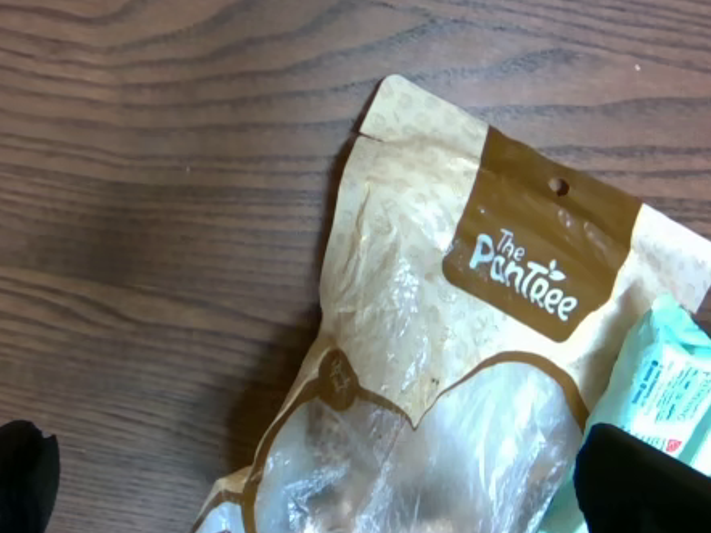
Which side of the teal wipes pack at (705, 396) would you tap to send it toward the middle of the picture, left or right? right
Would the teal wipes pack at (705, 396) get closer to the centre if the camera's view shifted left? no
